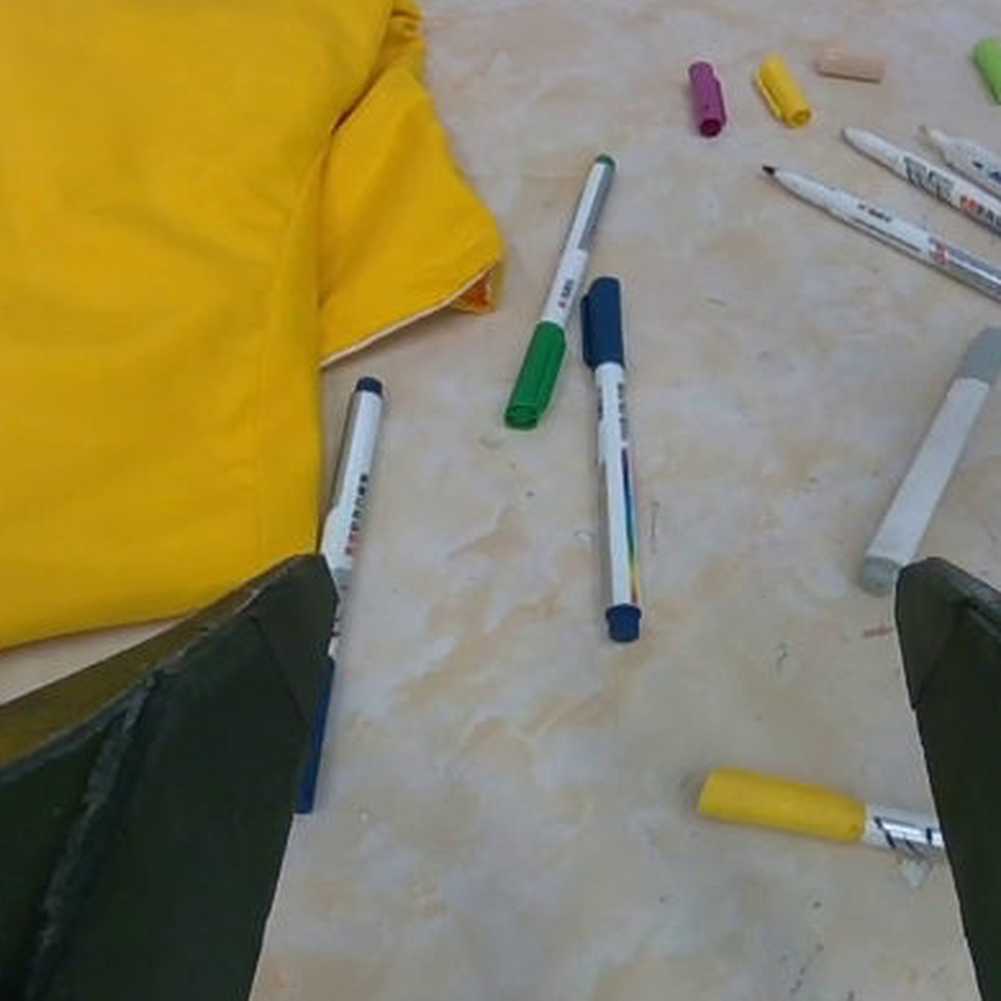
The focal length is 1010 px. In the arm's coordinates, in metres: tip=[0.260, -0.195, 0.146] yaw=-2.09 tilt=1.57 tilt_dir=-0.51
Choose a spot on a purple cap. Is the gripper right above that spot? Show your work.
Purple cap: pixel (704, 83)
Where the gripper would land: (590, 873)
Gap right in the picture: about 0.041 m
Gap up in the picture: about 0.334 m
Picture right, in the arm's axes = (cos(yaw), sin(yaw)) = (cos(-2.09), sin(-2.09)) = (-0.496, -0.868)
Picture up, in the arm's axes = (-sin(yaw), cos(yaw)) = (0.868, -0.496)
Move = gap right * picture right + gap up * picture up = 0.041 * (-0.496, -0.868) + 0.334 * (0.868, -0.496) = (0.270, -0.201) m
Target = tip + move = (0.260, -0.195) + (0.270, -0.201) = (0.530, -0.396) m
Distance to move = sqrt(0.270^2 + (-0.201)^2) = 0.337 m
Lined up (within 0.02 m)? 0.337 >= 0.02, so no
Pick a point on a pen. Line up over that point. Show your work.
Pen: pixel (537, 376)
Where the gripper would land: (590, 873)
Gap right in the picture: about -0.022 m
Gap up in the picture: about 0.154 m
Picture right, in the arm's axes = (cos(yaw), sin(yaw)) = (cos(-2.09), sin(-2.09)) = (-0.496, -0.868)
Picture up, in the arm's axes = (-sin(yaw), cos(yaw)) = (0.868, -0.496)
Move = gap right * picture right + gap up * picture up = -0.022 * (-0.496, -0.868) + 0.154 * (0.868, -0.496) = (0.145, -0.057) m
Target = tip + move = (0.260, -0.195) + (0.145, -0.057) = (0.405, -0.252) m
Distance to move = sqrt(0.145^2 + (-0.057)^2) = 0.156 m
Already lined up (within 0.02 m)? 0.156 >= 0.02, so no
